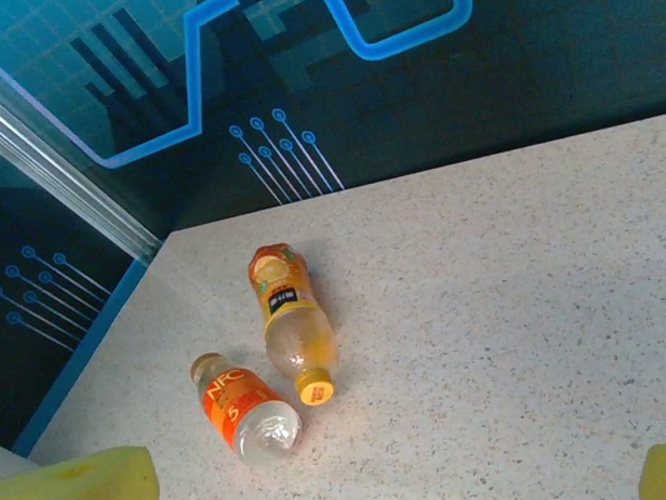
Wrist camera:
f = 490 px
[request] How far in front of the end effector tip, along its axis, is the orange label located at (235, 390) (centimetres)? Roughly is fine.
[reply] 27
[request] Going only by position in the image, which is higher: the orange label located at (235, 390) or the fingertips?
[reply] the orange label located at (235, 390)
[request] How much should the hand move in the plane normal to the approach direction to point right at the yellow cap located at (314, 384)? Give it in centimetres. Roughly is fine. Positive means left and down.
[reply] (6, 18)
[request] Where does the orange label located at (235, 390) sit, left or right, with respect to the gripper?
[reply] left
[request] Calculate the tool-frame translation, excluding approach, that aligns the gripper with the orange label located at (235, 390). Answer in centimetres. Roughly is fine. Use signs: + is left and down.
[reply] (14, 19)
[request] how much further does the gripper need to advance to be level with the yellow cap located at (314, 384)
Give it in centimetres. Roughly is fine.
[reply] 26
